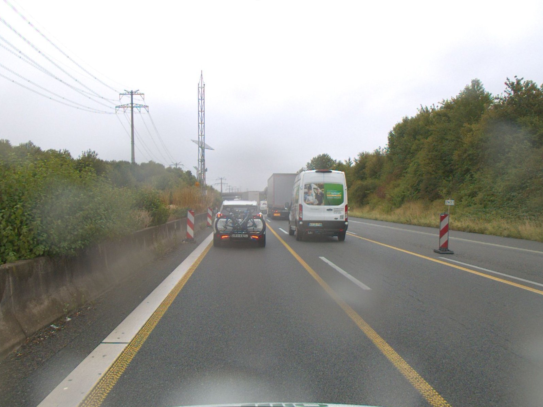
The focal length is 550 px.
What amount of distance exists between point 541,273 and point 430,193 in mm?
44336

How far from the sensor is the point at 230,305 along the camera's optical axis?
26.9 feet

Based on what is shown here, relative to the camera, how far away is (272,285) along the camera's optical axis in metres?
10.4

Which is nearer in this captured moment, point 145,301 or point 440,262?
point 145,301

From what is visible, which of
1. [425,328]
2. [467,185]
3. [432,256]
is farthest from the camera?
[467,185]

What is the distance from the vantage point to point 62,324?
6.71 metres

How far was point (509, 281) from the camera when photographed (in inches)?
433

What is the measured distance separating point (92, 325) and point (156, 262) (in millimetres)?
7046

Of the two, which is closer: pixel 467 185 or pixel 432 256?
pixel 432 256

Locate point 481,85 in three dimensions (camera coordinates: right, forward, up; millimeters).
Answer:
(19400, 51123, 10408)

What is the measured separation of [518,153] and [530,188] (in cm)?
696

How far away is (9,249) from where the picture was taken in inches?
258

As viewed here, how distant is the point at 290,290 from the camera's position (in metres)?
9.65

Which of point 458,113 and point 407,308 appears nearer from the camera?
point 407,308

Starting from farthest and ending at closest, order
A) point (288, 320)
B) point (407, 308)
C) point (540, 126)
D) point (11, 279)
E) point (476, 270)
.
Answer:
point (540, 126)
point (476, 270)
point (407, 308)
point (288, 320)
point (11, 279)

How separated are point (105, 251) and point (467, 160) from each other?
41128 millimetres

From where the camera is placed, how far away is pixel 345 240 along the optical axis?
73.3 feet

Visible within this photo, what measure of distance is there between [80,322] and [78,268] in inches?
54.3

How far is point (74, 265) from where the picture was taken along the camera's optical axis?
7.95 m

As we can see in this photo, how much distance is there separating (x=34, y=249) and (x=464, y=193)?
40391 millimetres

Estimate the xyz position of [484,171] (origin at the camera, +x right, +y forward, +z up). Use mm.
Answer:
(15877, 41329, 2269)

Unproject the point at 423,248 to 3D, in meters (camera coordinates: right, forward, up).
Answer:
(5.12, 18.62, -1.45)

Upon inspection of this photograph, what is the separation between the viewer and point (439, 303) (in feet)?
28.2
